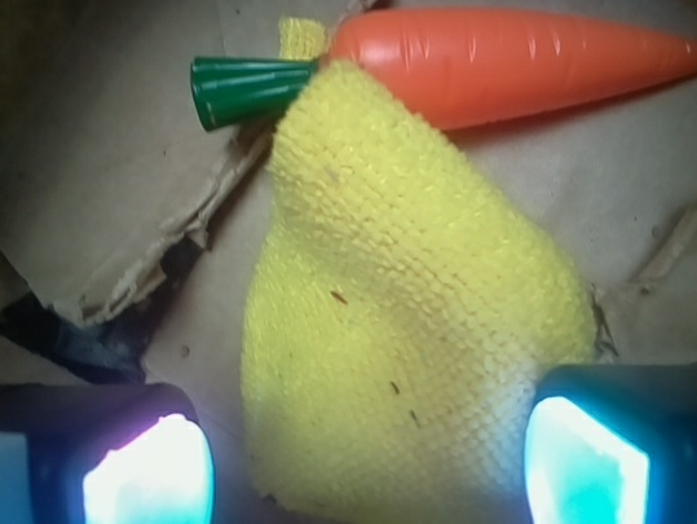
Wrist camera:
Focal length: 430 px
The z-distance from the camera to the orange carrot seen at (520, 62) is 100 millimeters.
The camera depth at point (166, 181) is 125 millimeters.
Straight-line distance, point (418, 16) to point (495, 53): 21 millimeters.
The camera's distance to point (516, 152) comes out to 116 millimeters.
The picture puts point (548, 4) at a depth of 117 millimeters.
